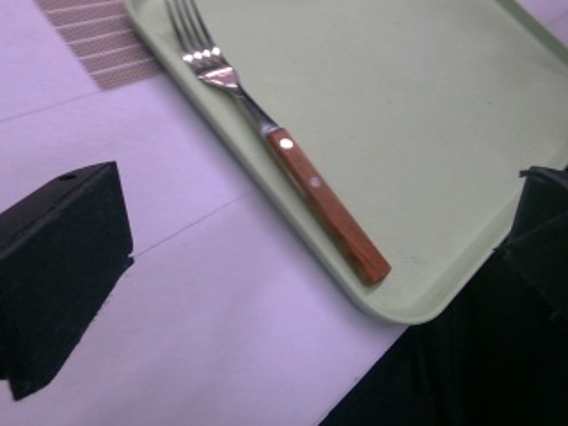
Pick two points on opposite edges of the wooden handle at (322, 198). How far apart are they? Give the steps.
True span ≈ 10.0 cm
Endpoints: (275, 132), (380, 279)
Apparent span = √((380 - 275)² + (279 - 132)²) = 181 px
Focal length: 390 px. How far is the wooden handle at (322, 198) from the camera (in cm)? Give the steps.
Distance = focal length · true span / apparent span = 390 · 10.0 / 181 = 21.5 cm
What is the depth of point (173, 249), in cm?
18.1
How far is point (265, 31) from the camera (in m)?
0.270
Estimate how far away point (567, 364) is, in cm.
21.7
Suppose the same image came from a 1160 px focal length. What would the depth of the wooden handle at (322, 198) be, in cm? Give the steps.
Distance = focal length · true span / apparent span = 1160 · 10.0 / 181 = 64.1 cm
